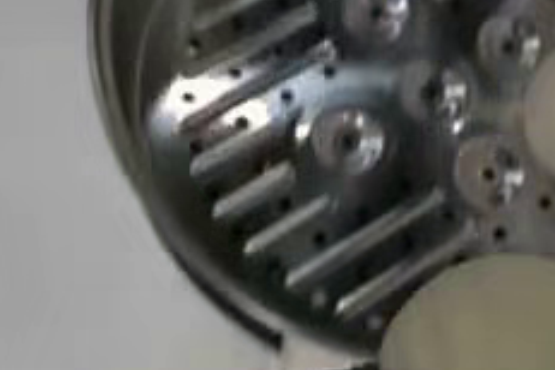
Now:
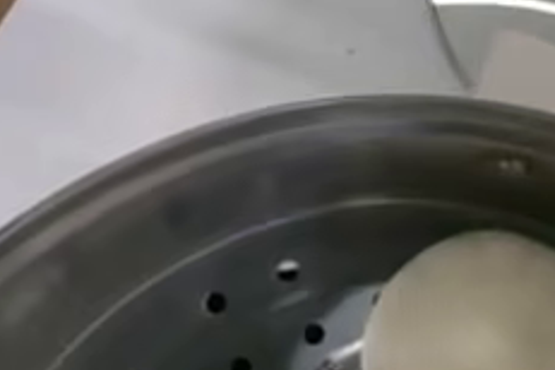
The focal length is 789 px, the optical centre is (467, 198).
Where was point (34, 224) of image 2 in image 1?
out of view
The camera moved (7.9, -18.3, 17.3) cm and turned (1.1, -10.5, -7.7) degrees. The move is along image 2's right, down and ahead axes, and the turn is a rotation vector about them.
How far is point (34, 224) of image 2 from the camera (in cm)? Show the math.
Same point in image 1: out of view, so can't triangulate
Depth by eye ≈ 18.2 cm
